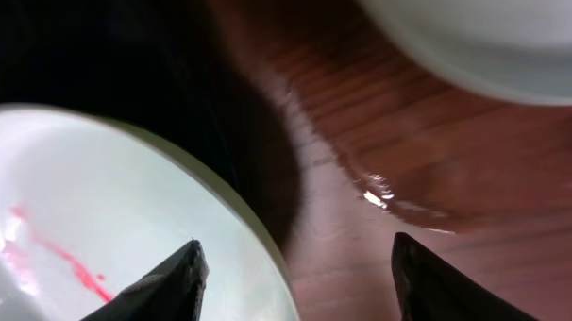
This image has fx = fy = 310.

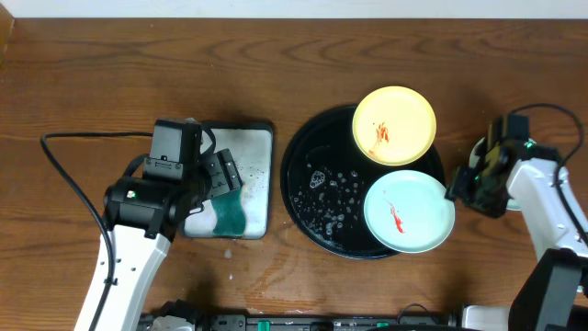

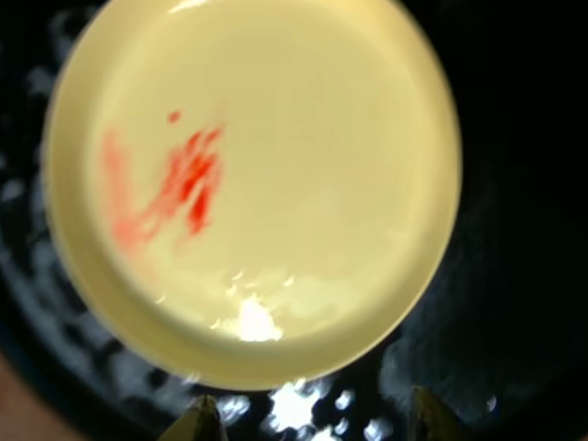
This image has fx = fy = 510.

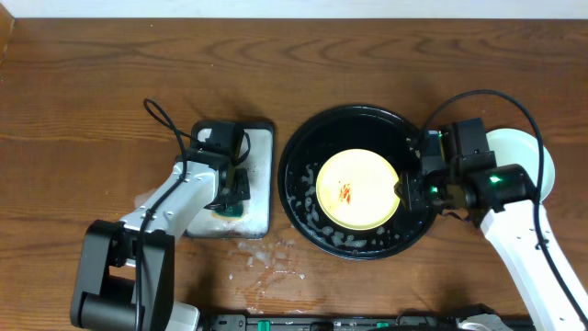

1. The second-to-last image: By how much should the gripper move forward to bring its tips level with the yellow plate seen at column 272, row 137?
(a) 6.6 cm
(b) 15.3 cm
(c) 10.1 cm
(b)
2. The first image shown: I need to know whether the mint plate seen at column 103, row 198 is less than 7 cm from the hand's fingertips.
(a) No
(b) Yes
(a)
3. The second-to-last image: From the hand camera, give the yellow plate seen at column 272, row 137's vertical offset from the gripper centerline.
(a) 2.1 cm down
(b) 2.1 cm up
(b)
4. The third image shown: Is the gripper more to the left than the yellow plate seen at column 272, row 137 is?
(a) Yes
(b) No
(b)
